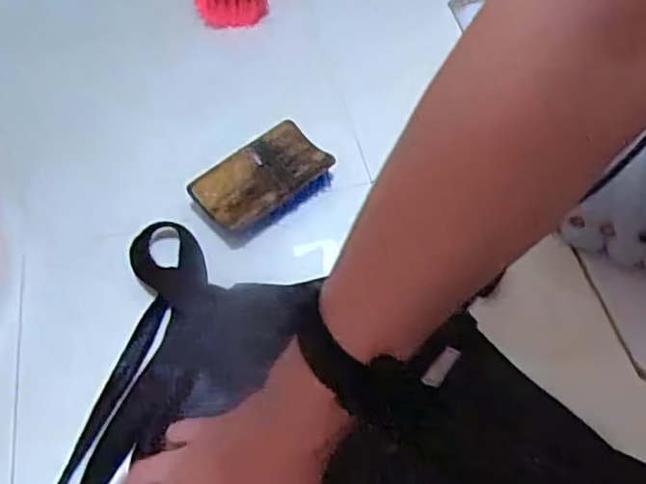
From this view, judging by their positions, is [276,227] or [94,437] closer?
[94,437]

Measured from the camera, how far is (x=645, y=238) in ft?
1.538

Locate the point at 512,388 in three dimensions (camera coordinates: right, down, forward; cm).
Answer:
(13.0, 10.0, 43.6)

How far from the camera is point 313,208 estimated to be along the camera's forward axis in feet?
1.805

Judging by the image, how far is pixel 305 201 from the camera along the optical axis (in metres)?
0.551

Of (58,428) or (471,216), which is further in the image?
(58,428)

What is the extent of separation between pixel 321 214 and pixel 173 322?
0.514ft

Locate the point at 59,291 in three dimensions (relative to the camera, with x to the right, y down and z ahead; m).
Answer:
(-0.211, 0.040, 0.508)

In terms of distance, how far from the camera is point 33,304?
0.504 metres

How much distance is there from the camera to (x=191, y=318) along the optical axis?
1.570 feet

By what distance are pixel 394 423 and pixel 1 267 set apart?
0.339 m

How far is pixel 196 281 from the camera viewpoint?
489mm

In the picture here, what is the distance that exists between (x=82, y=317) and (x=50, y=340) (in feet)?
0.095

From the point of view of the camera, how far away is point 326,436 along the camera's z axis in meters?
0.308

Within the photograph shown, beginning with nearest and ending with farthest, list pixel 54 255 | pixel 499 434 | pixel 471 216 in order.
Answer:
pixel 471 216, pixel 499 434, pixel 54 255

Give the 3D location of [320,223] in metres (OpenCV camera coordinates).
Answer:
(-0.002, -0.016, 0.548)

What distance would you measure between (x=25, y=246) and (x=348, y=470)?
0.321m

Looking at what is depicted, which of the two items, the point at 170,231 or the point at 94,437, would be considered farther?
the point at 170,231

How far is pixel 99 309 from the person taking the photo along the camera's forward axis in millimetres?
494

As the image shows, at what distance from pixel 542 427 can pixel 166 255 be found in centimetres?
31.2

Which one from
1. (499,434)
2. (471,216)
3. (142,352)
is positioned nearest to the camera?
(471,216)

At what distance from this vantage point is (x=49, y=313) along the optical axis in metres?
0.501

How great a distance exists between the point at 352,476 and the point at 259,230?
0.214m
